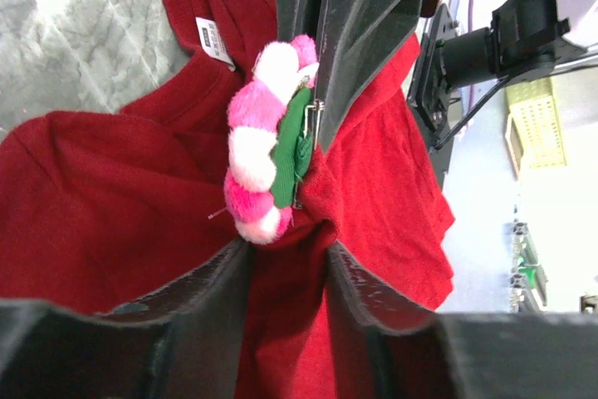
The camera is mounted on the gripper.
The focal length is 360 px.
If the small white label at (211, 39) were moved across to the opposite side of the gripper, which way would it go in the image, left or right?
Right.
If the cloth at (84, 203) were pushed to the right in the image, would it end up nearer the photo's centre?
Yes.
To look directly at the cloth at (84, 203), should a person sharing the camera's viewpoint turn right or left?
Left.
